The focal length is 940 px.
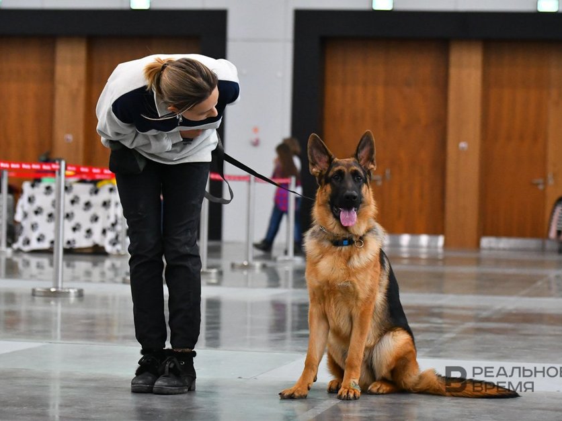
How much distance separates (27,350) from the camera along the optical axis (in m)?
5.43

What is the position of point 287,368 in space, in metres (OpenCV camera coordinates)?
(0.03, 0.83, 4.96)

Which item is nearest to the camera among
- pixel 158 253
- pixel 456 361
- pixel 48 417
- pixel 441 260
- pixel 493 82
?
pixel 48 417

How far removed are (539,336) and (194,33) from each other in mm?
15589

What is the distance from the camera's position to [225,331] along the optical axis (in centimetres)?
644

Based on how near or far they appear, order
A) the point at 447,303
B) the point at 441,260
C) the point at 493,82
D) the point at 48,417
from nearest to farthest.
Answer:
the point at 48,417 → the point at 447,303 → the point at 441,260 → the point at 493,82

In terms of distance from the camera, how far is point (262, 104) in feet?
67.2

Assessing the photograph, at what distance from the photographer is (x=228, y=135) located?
67.4 ft

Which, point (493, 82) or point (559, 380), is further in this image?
point (493, 82)

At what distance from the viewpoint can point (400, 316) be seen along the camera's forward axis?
4.43 m

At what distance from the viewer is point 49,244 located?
14416 mm

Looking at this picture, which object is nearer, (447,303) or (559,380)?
(559,380)

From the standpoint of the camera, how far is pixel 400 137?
20.6 m

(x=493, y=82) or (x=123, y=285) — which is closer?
(x=123, y=285)

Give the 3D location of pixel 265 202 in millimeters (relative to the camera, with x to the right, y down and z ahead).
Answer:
(-324, -173, 20225)

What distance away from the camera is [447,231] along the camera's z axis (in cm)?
2028

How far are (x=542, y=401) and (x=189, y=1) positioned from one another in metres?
17.8

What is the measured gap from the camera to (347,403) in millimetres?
4024

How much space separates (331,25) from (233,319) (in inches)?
555

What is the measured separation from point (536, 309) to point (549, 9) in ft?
42.1

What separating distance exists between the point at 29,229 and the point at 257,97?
291 inches

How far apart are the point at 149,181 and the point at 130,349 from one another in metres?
1.51

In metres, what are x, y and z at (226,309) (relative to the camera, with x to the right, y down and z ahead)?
(-0.45, 0.82, 7.75)
